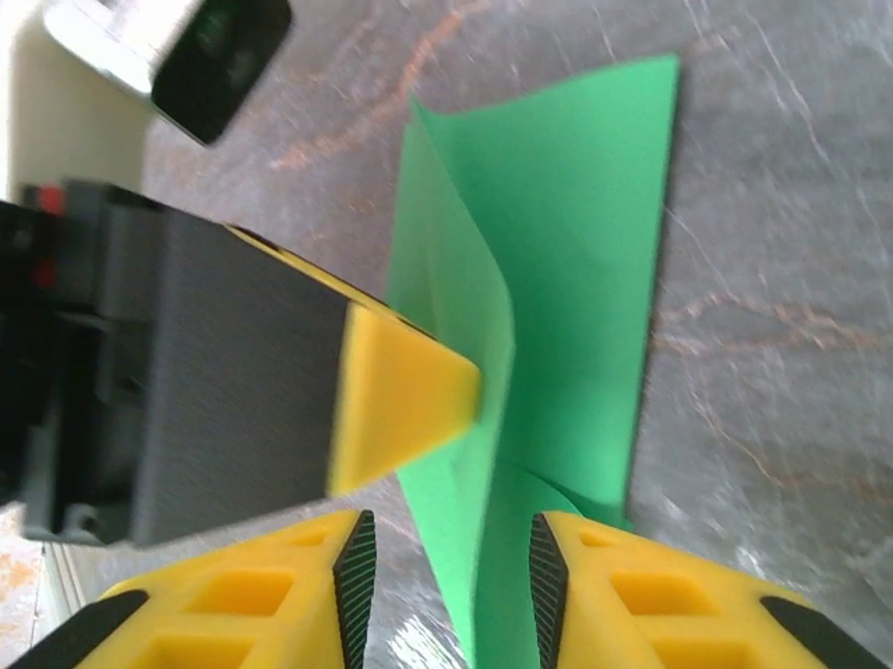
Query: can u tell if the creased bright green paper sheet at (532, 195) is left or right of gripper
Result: Right
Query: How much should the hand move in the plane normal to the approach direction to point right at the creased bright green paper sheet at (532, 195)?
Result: Right by 2.0 cm, then up by 4.2 cm
